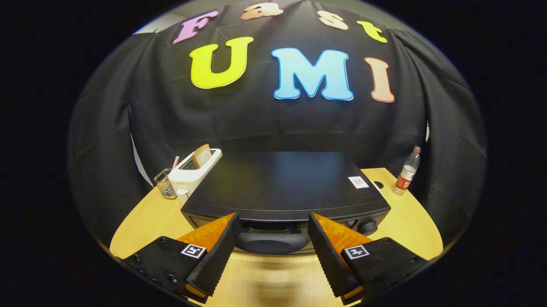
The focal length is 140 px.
Camera distance of the black toaster oven located at (283, 181)? Roughly is fine. Spell it out. If it isn't there, say None.
=> Twenty-three centimetres.
